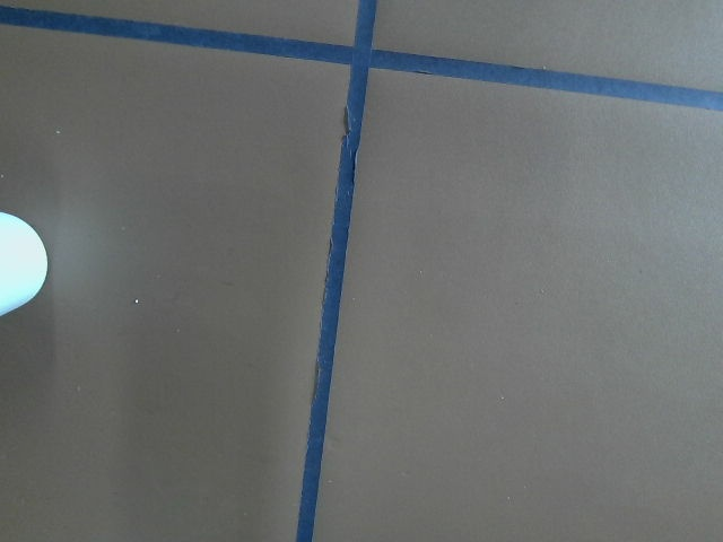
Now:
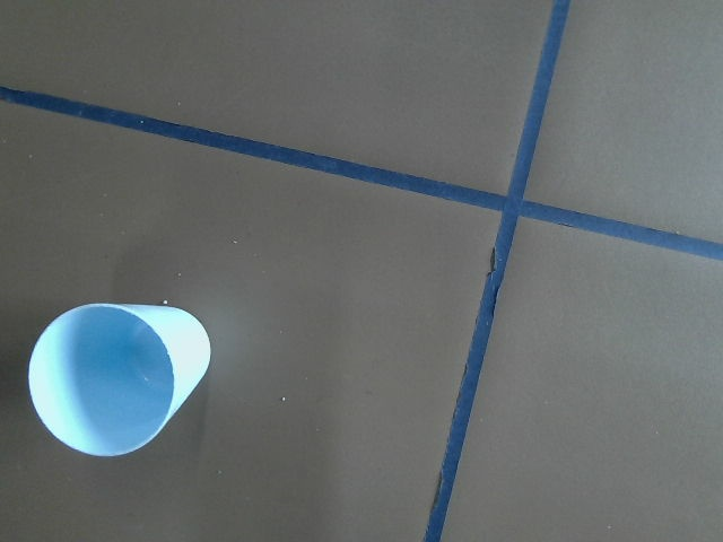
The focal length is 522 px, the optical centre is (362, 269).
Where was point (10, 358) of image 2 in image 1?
out of view
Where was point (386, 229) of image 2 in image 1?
[225, 99]
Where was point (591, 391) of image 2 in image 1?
[468, 254]
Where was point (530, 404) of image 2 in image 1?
[404, 276]
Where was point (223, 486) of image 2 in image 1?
[85, 402]
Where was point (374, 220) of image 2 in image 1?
[209, 90]
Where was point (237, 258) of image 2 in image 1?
[63, 149]
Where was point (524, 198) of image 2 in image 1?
[373, 46]
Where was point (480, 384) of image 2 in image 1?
[349, 260]
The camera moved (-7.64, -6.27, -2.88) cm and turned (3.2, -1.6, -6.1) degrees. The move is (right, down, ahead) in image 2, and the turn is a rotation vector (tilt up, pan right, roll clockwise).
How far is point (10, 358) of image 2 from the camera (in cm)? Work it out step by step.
Same point in image 1: out of view, so can't triangulate
Depth: about 34.8 cm
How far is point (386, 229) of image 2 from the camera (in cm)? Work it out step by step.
Same point in image 1: (225, 99)
Lens distortion: small
Without the rotation = (225, 99) rotated by (-3.2, 1.6, 6.1) degrees = (259, 119)
Shift in x = 259 - 386 = -127 px
Pixels from centre = 259 - 362 = -103 px
Depth = (focal length * move right - pixels from centre * move ahead) / shift = (522 * (-7.64) - (-103) * (-2.88)) / (-127) = (-3988.08 - 296.64) / (-127) = -4284.72 / (-127) = 33.7 cm
